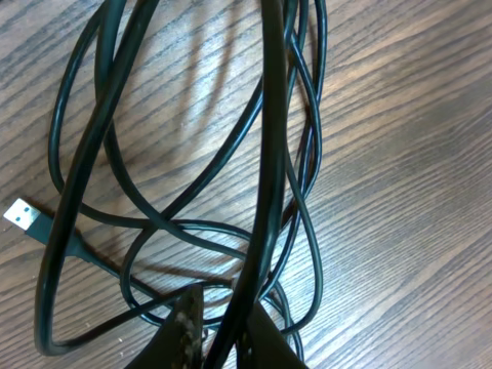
axial distance tip to the silver-tipped connector (centimeters) = 8
the silver-tipped connector L-R distance from jaws (centimeters) = left: 10
